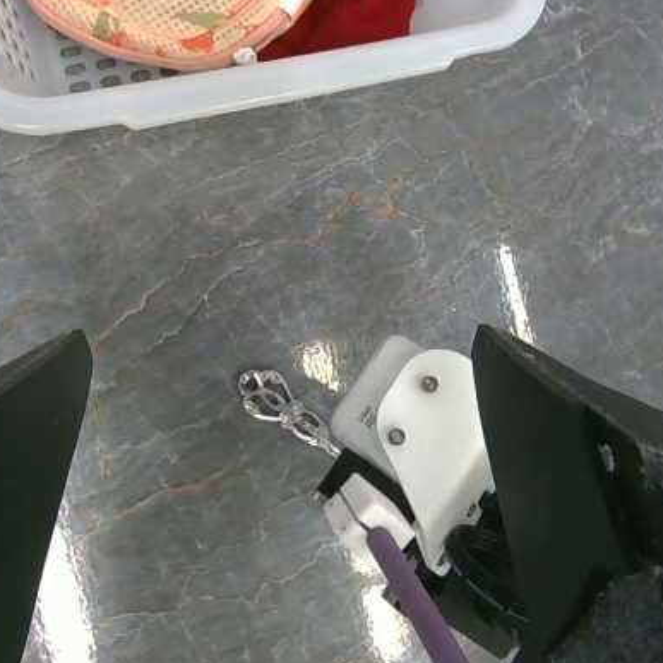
In which lateral direction, left or right, does the red cloth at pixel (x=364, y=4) sit relative to the gripper?
[A] left
[B] right
-> B
how far sideways is the white basket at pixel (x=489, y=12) from the tool tip
[A] 3.7 in to the right
[B] 3.7 in to the left
-> A
Quick one: depth of the white basket?
[A] 5.8 in
[B] 1.3 in
[C] 12.1 in
[D] 2.8 in
-> C
